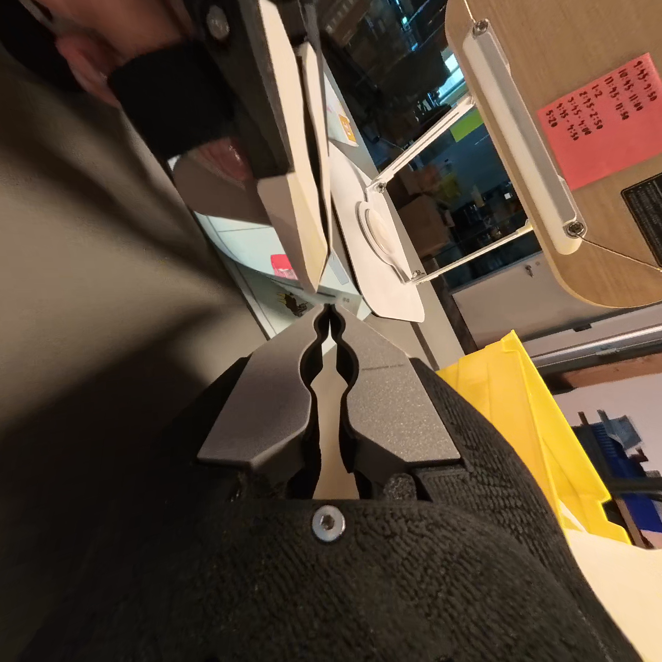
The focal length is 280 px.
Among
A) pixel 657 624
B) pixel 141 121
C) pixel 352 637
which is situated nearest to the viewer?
pixel 352 637

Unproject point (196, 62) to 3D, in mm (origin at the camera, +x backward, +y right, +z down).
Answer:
(-78, -38, -75)

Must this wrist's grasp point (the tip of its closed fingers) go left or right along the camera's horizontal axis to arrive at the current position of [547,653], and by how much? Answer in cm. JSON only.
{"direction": "right", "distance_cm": 2.9}

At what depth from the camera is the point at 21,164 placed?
0.101 meters

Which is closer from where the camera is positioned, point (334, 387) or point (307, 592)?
point (307, 592)

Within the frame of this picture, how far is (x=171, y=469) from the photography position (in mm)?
63

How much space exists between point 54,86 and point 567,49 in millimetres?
358

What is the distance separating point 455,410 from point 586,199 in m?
0.270

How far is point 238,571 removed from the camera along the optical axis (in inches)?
1.75

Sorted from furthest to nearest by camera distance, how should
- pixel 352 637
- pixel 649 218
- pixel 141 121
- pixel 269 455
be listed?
pixel 649 218
pixel 141 121
pixel 269 455
pixel 352 637

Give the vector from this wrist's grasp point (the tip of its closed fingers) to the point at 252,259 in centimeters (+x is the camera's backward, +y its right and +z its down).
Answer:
(-1.7, -4.8, -3.0)

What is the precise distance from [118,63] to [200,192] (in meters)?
0.047

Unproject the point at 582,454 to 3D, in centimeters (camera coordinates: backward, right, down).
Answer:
(-26.2, 23.7, 11.7)

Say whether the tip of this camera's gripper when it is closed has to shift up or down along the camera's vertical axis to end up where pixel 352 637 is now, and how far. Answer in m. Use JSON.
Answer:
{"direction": "down", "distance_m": 0.056}

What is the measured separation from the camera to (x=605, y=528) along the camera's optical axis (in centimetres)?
25.2

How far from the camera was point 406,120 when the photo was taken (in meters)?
3.468

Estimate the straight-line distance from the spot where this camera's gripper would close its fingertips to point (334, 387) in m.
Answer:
0.065

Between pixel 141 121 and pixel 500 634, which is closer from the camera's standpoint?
pixel 500 634

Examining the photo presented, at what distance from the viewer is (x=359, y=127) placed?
3.177 metres

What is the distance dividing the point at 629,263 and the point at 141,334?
340mm

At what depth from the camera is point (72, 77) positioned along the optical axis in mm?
116

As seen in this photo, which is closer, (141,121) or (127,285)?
(141,121)

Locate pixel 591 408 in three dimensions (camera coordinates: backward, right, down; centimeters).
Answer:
(-269.7, 252.9, 75.5)

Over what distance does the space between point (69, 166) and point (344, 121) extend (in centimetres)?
40.3

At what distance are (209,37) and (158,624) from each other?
0.386 feet

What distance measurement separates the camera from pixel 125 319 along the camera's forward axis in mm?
109

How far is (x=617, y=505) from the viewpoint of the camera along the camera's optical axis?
4.550 ft
